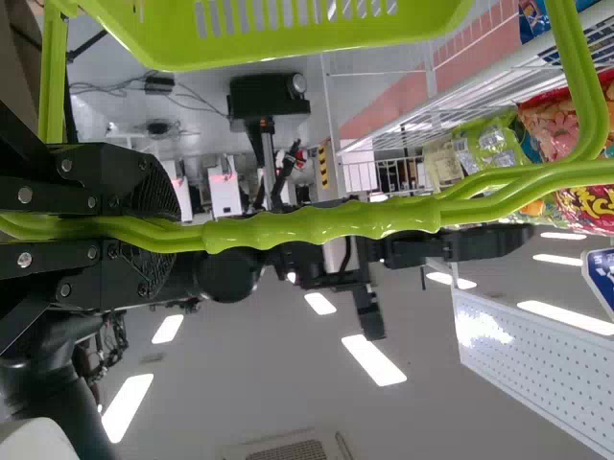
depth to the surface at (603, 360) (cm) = 52.3
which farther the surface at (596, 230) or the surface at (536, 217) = surface at (536, 217)
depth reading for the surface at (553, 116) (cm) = 45.4
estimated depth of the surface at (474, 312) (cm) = 79.6
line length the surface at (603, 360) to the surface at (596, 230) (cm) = 18.9
